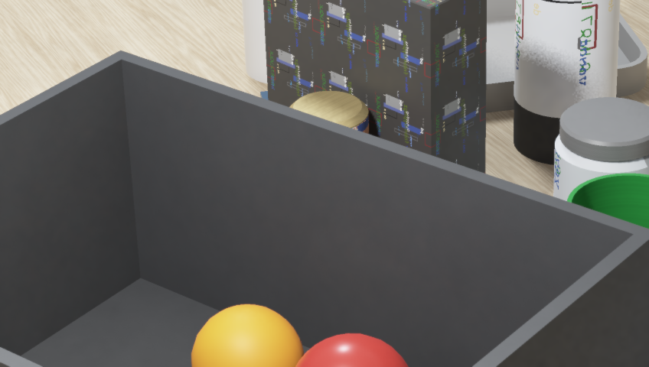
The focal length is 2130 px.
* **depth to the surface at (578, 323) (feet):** 3.7
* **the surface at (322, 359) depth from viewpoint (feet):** 4.0
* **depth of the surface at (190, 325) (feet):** 4.6
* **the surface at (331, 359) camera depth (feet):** 3.9
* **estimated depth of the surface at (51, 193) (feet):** 4.4
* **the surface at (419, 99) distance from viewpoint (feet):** 4.5
